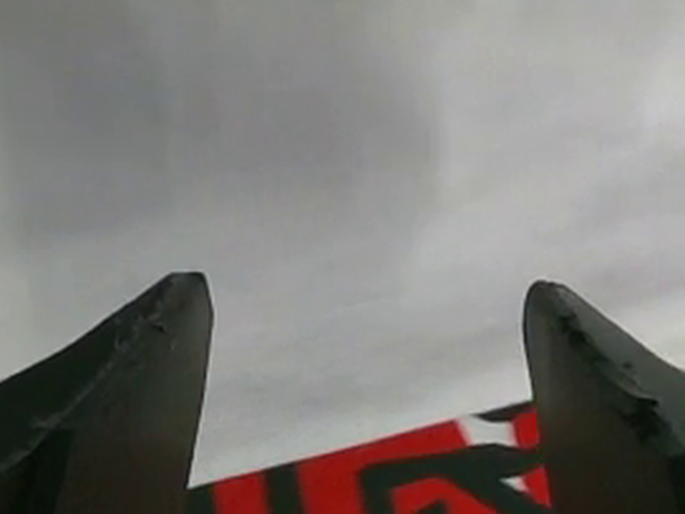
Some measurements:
Input: Identify the one closer to the camera: the point at (384, 3) or the point at (499, 454).
Output: the point at (384, 3)
Input: Find the distance between the point at (1, 354) and the camera.
Output: around 17.1 centimeters
Input: The point at (104, 331) nearer to the lens than the point at (220, 175)?
Output: yes
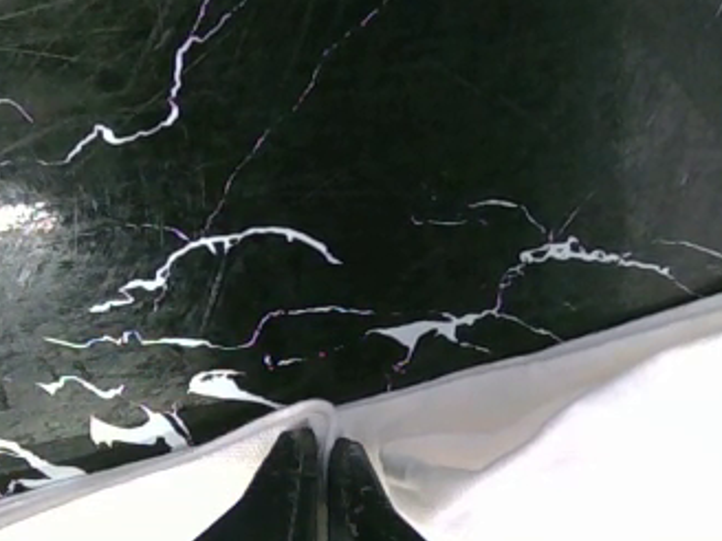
Input: Find the distance between the point at (86, 313) and the camera.
Output: around 13.8 centimeters
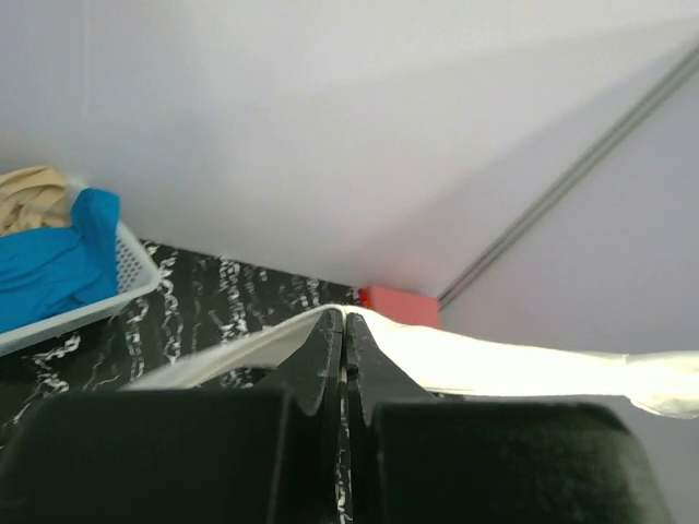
Input: Find the distance between the point at (216, 90) and the camera.
Output: around 66.8 centimeters
